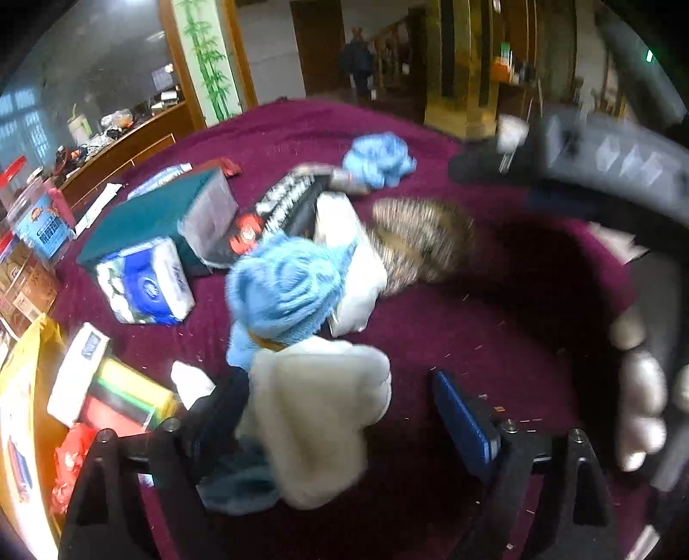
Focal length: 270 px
(1) Which is closer to where the photo was taken from, the point at [383, 515] or the maroon tablecloth at [430, 327]?
(1) the maroon tablecloth at [430, 327] (2) the point at [383, 515]
Solution: (2)
(2) Camera-to-point at [401, 505] range?
(1) 2.2 inches (2) 3.7 inches (3) 1.3 inches
Solution: (2)
(3) Give the depth of the point at [565, 348] relative to the camera.
(1) 3.6 inches (2) 10.0 inches (3) 5.1 inches (4) 7.2 inches
Solution: (3)
(4) the depth at the point at [347, 474]?
(1) 4.0 inches (2) 6.8 inches (3) 19.0 inches (4) 11.4 inches
Solution: (1)
